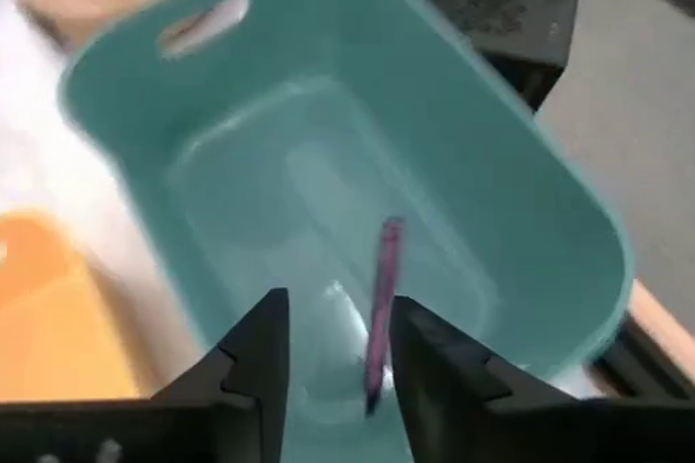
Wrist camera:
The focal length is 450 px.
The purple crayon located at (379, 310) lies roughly 11.2cm from the fingertips.
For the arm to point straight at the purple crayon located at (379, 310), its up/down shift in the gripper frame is 5.2cm down.
